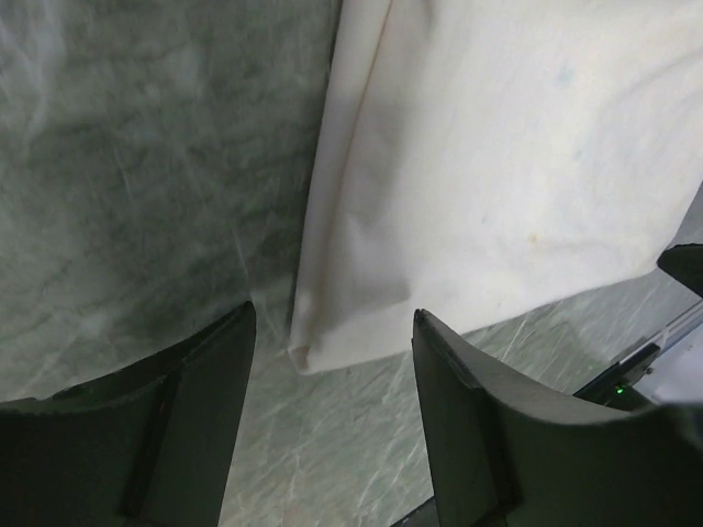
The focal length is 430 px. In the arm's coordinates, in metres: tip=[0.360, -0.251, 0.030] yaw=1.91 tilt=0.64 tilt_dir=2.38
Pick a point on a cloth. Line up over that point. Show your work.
Cloth: pixel (509, 164)
Spot straight below the gripper: (330, 314)
Error right in the picture ≈ 0.083 m
Error up in the picture ≈ 0.037 m
Picture right, in the arm's axes = (cos(yaw), sin(yaw)) = (cos(1.91), sin(1.91)) = (-0.333, 0.943)
Picture up, in the arm's axes = (-sin(yaw), cos(yaw)) = (-0.943, -0.333)
Move = error right × picture right + error up × picture up = 0.083 × (-0.333, 0.943) + 0.037 × (-0.943, -0.333) = (-0.063, 0.066) m
Goal = tip + move = (0.360, -0.251) + (-0.063, 0.066) = (0.297, -0.185) m
Distance to move = √((-0.063)² + 0.066²) = 0.091 m
Lined up already (within 0.02 m)? 0.091 ≥ 0.02, so no
